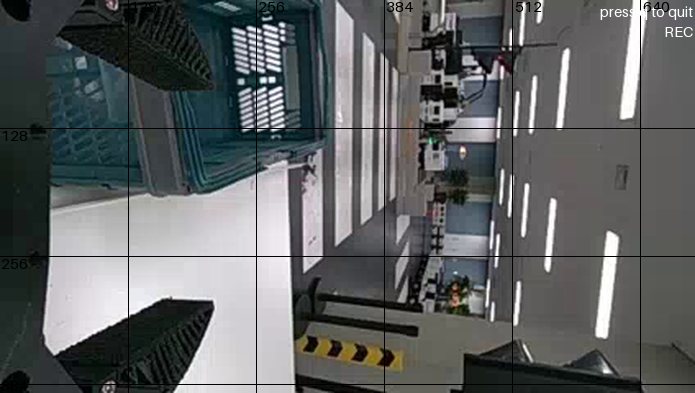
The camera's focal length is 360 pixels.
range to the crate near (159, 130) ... 25 cm.
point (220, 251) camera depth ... 55 cm.
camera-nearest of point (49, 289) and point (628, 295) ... Point (49, 289).
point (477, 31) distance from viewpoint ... 1318 cm.
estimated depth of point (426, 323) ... 298 cm.
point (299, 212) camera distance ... 262 cm.
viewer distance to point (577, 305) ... 450 cm.
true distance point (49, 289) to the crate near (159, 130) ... 21 cm.
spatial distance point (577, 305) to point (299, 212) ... 401 cm.
